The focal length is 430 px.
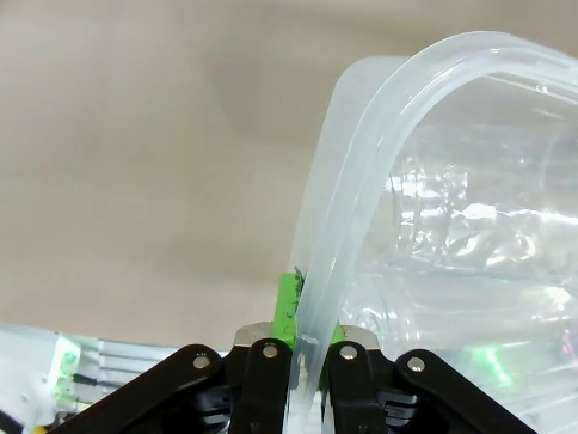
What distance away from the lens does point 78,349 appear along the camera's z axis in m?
0.532

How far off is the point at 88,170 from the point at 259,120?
133 mm

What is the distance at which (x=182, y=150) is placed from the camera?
12.01 inches

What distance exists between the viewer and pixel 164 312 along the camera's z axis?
14.59 inches

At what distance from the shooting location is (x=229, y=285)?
1.210ft

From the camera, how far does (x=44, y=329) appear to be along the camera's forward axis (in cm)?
35.8

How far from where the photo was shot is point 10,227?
305mm

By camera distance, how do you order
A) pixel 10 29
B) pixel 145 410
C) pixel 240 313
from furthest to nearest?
pixel 240 313, pixel 10 29, pixel 145 410

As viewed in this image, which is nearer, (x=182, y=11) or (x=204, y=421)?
(x=204, y=421)

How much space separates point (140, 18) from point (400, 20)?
0.185m

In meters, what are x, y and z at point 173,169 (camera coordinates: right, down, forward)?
(-0.085, -0.035, 0.311)

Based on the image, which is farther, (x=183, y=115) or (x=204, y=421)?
(x=183, y=115)

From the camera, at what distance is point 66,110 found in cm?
27.4

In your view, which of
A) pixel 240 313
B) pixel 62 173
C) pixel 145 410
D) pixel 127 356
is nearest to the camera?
pixel 145 410

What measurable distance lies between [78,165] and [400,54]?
25.4 centimetres

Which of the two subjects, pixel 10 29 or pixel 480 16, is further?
pixel 480 16

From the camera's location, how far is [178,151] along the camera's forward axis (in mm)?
305

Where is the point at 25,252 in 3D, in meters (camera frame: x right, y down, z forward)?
(-0.221, 0.032, 0.318)

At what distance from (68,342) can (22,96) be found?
37.8cm

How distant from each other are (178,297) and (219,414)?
0.895 feet

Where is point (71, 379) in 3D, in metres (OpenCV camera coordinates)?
(-0.294, 0.224, 0.510)

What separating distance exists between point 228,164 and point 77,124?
0.382ft

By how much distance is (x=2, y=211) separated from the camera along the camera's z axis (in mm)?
297
